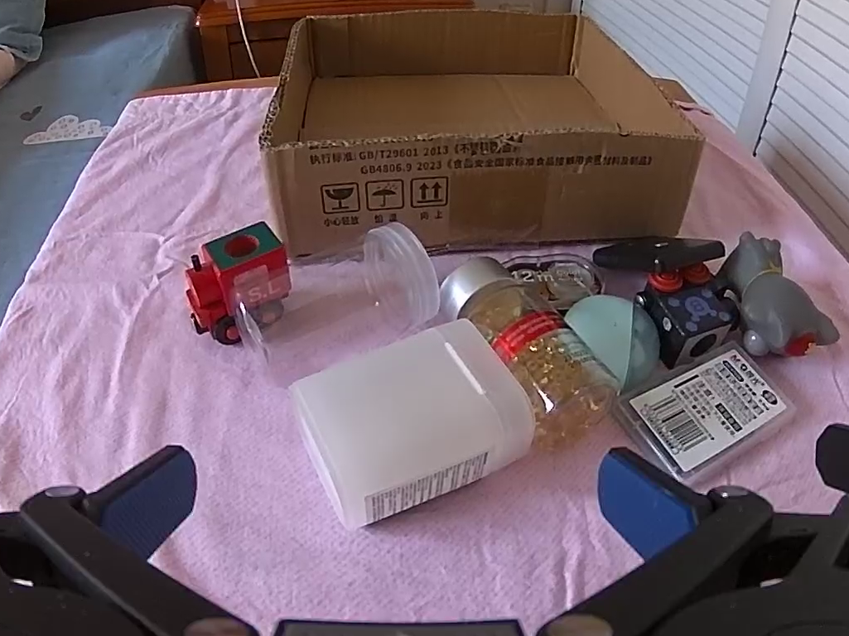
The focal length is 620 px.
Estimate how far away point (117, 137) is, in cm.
47.6
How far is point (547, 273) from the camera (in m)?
0.33
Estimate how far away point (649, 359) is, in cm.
27.7
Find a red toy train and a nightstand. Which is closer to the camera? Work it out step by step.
Red toy train: pixel (241, 267), depth ≈ 28.2 cm
Nightstand: pixel (273, 2), depth ≈ 93.6 cm
Depths: 28.2 < 93.6
Answer: red toy train
